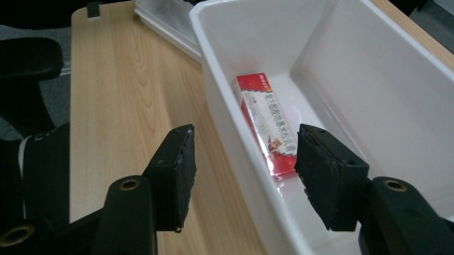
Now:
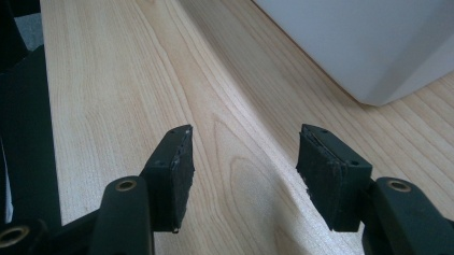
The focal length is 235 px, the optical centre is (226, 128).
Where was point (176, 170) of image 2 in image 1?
on the gripper
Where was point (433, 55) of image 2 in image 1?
out of view
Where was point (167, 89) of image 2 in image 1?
hidden
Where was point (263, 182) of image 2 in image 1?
out of view
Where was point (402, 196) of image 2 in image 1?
on the gripper
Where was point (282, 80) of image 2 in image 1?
[229, 225]
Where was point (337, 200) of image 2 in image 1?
on the gripper
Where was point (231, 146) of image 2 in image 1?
out of view
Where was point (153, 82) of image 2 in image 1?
hidden
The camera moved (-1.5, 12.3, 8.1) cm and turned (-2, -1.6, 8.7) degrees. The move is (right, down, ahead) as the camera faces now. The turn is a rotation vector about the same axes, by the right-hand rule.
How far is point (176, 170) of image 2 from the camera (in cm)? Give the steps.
Match in image 1: it moves with the camera, so can't triangulate
Estimated depth: about 7.5 cm
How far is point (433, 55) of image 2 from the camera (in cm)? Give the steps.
Match in image 1: out of view, so can't triangulate
Estimated depth: about 10.5 cm
